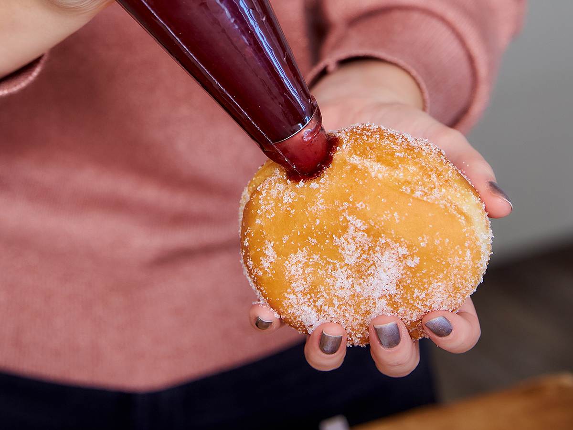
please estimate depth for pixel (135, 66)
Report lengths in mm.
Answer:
339 mm
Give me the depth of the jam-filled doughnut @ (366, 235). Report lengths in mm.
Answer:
273 mm
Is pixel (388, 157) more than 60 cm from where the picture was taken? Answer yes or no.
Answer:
no
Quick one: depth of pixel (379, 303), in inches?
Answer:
11.1 in
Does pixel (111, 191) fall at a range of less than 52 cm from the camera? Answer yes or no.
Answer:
yes
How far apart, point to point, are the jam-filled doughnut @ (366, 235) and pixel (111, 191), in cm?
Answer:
14.2 cm
